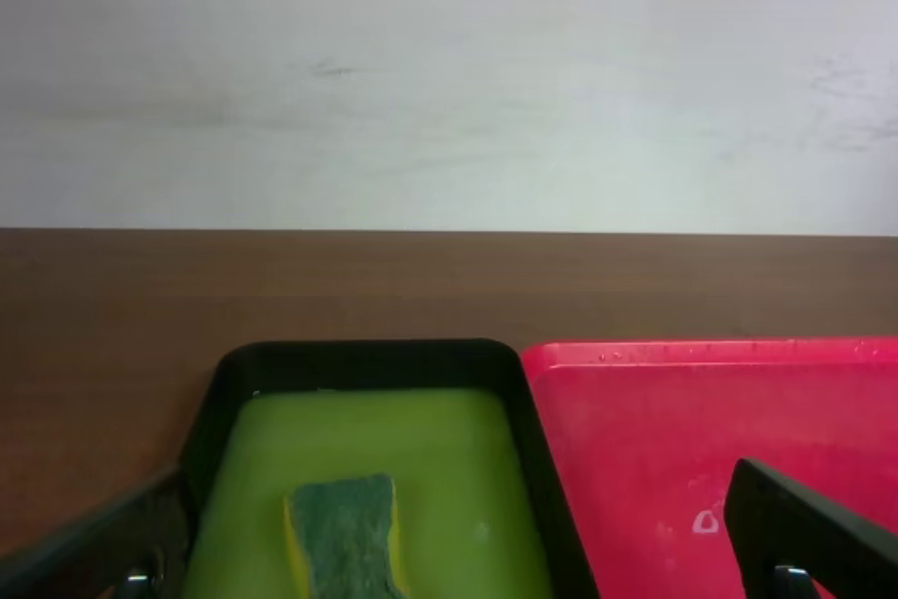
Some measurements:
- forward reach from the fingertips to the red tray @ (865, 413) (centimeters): 24.1
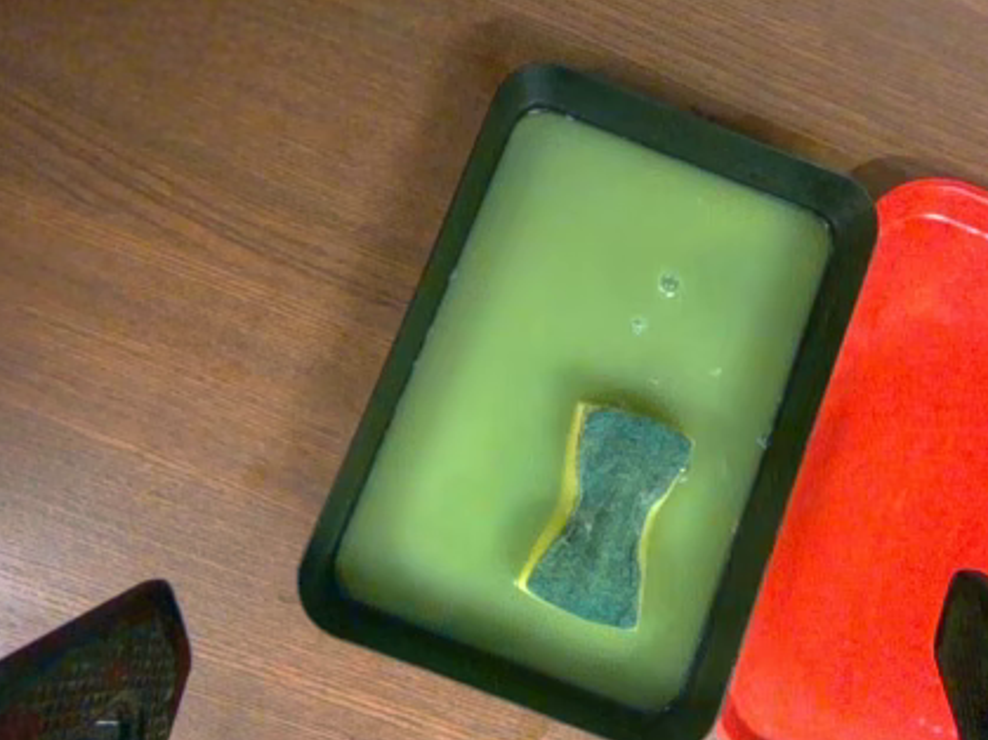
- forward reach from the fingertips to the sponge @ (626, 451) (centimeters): 22.4
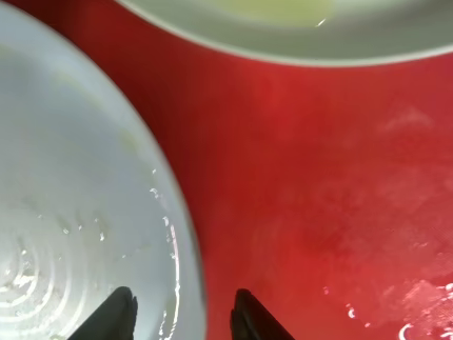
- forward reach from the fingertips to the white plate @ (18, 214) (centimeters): 3.4
